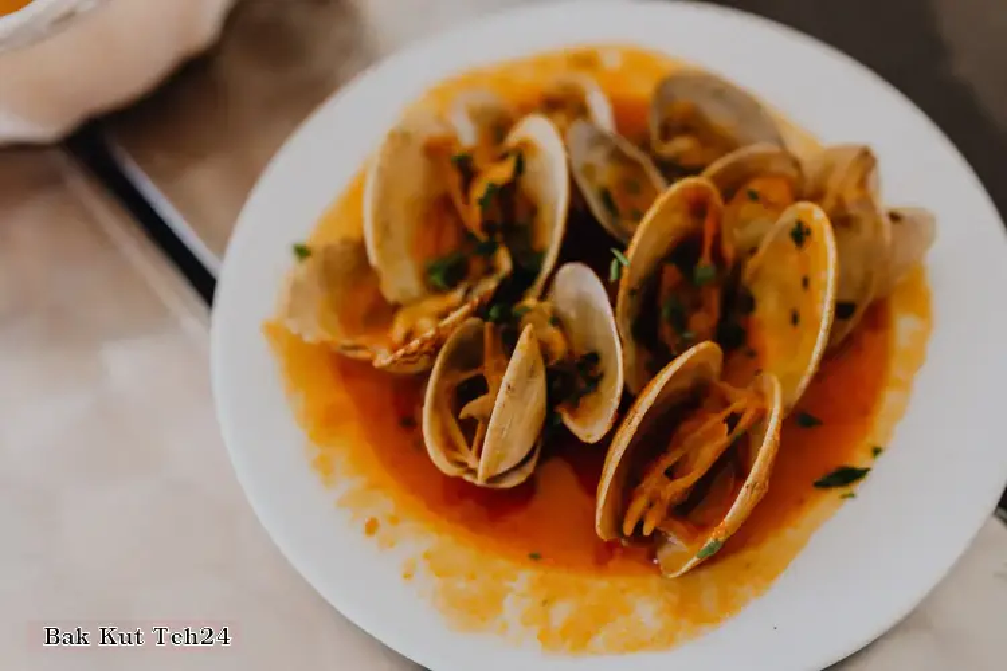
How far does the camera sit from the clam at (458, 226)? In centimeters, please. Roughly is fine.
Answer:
40
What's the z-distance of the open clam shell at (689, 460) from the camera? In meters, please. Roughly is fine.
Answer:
0.35
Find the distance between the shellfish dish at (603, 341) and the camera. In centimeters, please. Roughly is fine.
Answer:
36
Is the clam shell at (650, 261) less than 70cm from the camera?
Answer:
Yes
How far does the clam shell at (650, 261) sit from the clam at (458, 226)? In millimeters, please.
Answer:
58
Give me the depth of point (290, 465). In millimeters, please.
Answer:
369
